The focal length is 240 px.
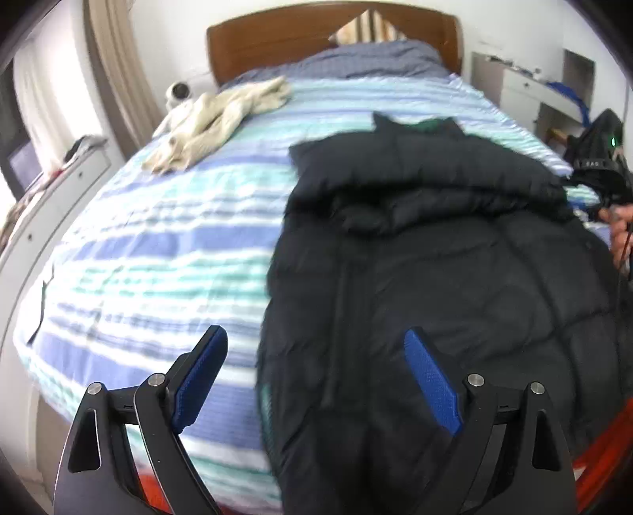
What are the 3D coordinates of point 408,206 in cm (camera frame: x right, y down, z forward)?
(9.8, -6.0, 23.7)

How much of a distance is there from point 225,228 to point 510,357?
33.5 centimetres

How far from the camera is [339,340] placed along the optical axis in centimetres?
16.9

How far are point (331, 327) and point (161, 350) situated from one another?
17.7 cm

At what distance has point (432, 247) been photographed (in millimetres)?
215

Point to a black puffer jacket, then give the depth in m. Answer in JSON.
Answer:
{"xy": [454, 269], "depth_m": 0.193}

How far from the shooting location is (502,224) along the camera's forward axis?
22.0 cm

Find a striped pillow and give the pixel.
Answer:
[367,31]

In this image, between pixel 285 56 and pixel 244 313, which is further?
pixel 285 56

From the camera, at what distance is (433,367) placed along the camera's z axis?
0.260 feet

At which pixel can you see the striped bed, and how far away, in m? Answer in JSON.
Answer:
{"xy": [158, 246], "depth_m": 0.304}

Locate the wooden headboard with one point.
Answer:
(300, 35)

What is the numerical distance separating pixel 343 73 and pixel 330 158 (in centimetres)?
116.4

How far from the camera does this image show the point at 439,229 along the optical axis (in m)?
0.23

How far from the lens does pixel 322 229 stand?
0.25m

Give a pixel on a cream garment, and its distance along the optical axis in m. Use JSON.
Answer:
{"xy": [213, 118], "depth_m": 0.572}

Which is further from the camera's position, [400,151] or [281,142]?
[281,142]

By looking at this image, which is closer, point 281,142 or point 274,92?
point 281,142

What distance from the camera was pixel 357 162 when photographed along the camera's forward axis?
28.5 cm

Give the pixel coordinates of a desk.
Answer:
(526, 87)

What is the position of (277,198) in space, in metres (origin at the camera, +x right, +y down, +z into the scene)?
(-0.052, -0.093, 0.332)

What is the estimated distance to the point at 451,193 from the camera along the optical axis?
0.774 feet

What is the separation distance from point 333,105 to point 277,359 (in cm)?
74.9
